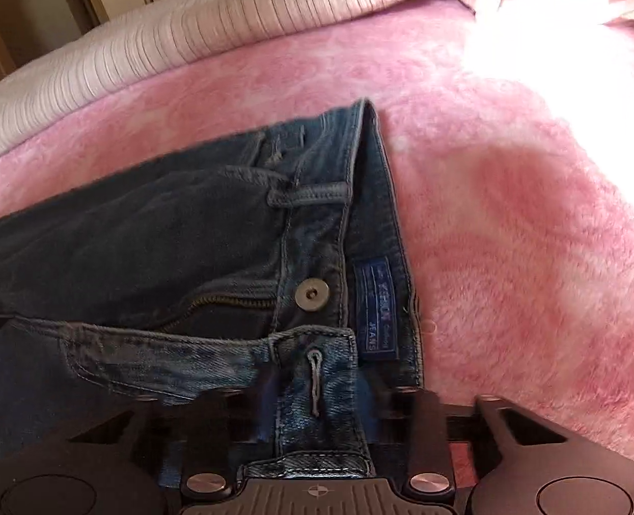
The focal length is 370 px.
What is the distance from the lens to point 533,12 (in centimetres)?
49.5

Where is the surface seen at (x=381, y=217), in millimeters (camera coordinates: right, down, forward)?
(40, -25, 232)

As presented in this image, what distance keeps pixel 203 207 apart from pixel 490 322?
19.1 centimetres

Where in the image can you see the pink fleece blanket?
(547, 245)

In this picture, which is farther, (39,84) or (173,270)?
(39,84)

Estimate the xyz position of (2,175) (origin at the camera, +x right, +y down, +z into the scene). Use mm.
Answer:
(-673, -195, 595)

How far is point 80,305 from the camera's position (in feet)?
0.705

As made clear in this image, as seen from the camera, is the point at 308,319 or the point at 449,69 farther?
the point at 449,69

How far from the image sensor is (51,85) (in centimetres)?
62.9

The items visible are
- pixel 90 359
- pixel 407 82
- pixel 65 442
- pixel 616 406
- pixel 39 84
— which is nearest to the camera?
pixel 65 442

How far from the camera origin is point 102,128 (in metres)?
0.546

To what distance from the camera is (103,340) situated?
7.47 inches

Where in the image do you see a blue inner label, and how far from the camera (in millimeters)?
[377,309], 187 millimeters

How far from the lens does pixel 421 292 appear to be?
202 mm

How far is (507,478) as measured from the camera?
0.052 meters

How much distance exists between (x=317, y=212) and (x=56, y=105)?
2.535 feet

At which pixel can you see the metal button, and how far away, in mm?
(312, 295), 193 mm

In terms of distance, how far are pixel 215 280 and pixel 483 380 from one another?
0.501 ft

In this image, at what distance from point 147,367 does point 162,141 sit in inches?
14.07

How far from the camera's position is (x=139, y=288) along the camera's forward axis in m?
0.215
